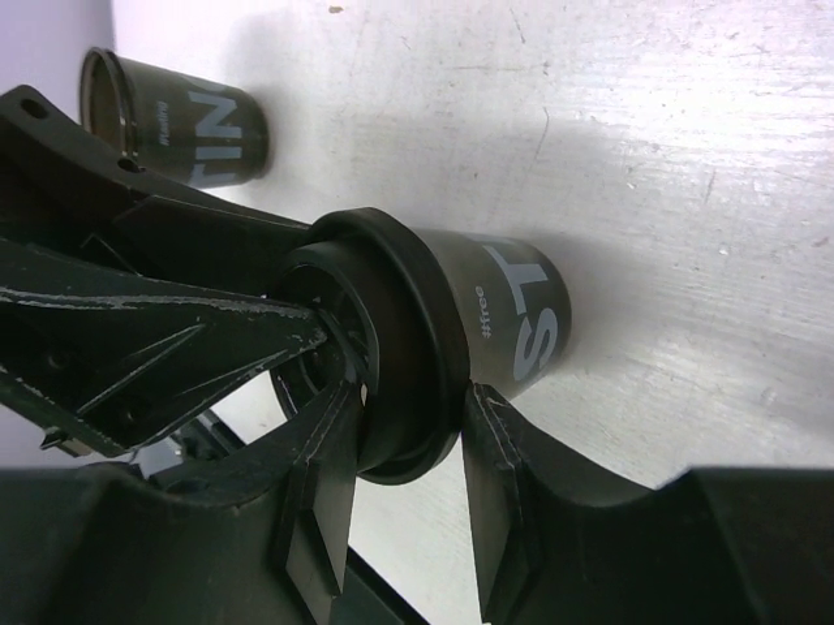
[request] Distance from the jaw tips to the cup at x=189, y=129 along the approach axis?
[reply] 197 millimetres
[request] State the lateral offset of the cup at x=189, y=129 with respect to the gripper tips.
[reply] left: 131 millimetres
